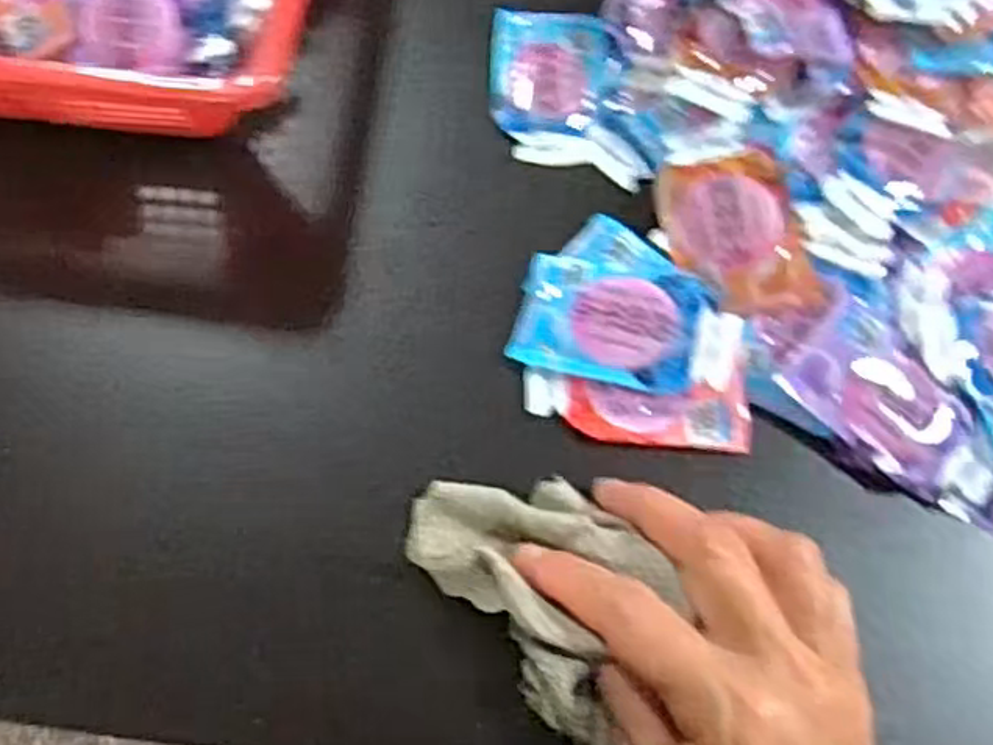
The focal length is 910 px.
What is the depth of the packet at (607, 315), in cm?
34.6
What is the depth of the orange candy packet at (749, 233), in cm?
35.7
